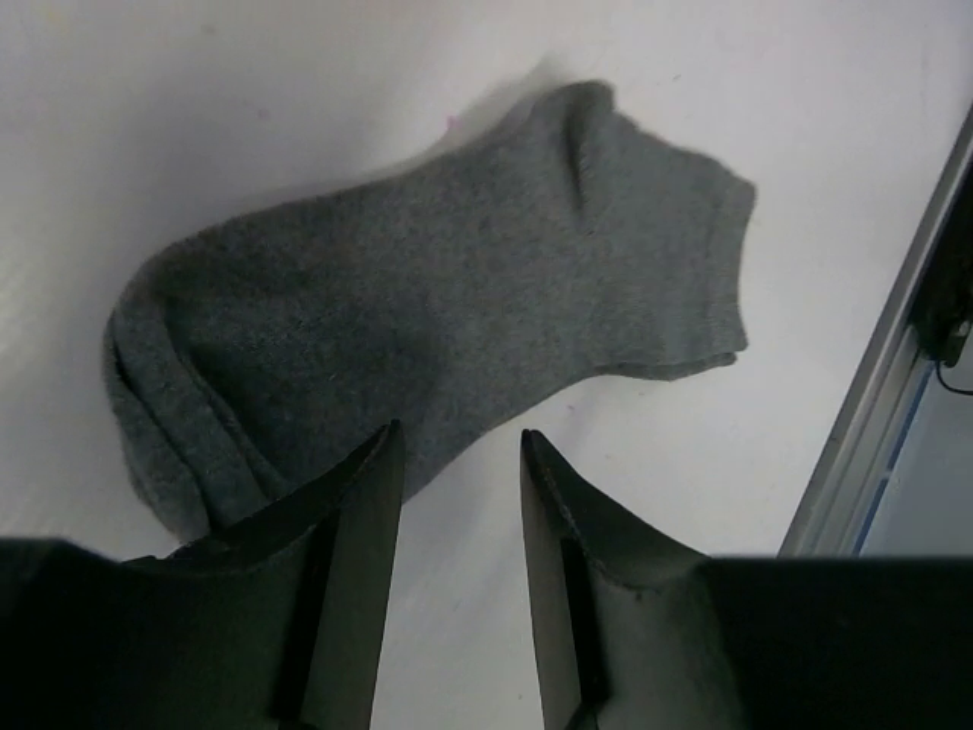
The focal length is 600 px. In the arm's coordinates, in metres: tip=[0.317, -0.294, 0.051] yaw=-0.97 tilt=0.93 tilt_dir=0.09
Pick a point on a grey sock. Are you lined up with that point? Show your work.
Grey sock: pixel (558, 251)
Spot straight below the gripper: (411, 420)
Offset right in the image: about 0.052 m
Offset up in the image: about 0.051 m
Image right, in the arm's axes = (cos(yaw), sin(yaw)) = (cos(-0.97), sin(-0.97)) = (0.565, -0.825)
Image up, in the arm's axes = (-sin(yaw), cos(yaw)) = (0.825, 0.565)
Move = offset right * image right + offset up * image up = 0.052 * (0.565, -0.825) + 0.051 * (0.825, 0.565) = (0.071, -0.014) m
Goal = tip + move = (0.317, -0.294) + (0.071, -0.014) = (0.388, -0.308) m
Length of the move = sqrt(0.071^2 + (-0.014)^2) = 0.072 m
Lined up (within 0.02 m)? 0.072 >= 0.02, so no
